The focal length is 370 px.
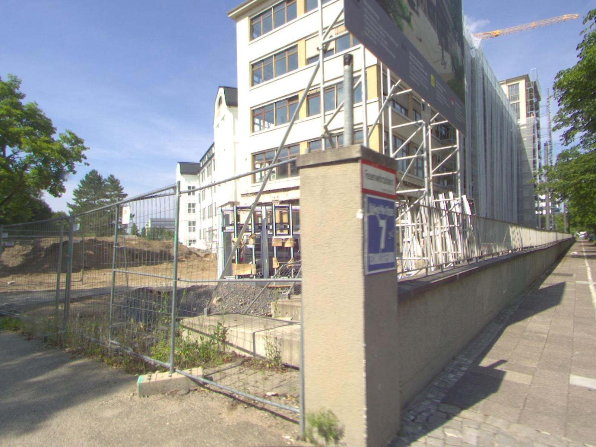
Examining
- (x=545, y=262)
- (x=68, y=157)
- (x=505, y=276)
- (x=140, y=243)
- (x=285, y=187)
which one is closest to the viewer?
(x=505, y=276)

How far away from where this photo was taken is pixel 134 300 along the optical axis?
347 inches

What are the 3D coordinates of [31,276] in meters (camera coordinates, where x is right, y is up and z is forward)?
(-12.89, -2.49, 17.46)

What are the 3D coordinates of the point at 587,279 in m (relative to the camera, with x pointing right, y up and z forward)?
(9.76, -1.83, 12.47)

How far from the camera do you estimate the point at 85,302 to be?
9.46 m

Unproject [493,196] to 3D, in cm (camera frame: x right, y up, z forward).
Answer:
(2448, 330, 4627)

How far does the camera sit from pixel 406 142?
563cm

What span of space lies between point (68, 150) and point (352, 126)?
26810mm

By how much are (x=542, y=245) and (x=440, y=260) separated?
1374 cm

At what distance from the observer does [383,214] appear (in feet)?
8.11

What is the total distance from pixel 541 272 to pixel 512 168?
202 ft

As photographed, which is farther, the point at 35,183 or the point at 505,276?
the point at 35,183

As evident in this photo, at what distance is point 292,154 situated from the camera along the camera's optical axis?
3225cm

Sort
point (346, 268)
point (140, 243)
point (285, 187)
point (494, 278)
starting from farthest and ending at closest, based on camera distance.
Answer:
point (140, 243) → point (285, 187) → point (494, 278) → point (346, 268)

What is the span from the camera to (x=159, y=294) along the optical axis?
33.4 feet

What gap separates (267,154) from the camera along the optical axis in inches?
1255

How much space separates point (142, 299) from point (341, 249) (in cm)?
775

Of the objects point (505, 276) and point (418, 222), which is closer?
point (418, 222)

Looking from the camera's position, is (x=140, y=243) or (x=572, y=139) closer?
(x=572, y=139)

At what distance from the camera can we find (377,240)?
239 centimetres

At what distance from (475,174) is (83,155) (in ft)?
119

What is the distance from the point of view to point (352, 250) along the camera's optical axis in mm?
2317

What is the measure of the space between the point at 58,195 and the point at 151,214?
2219 cm
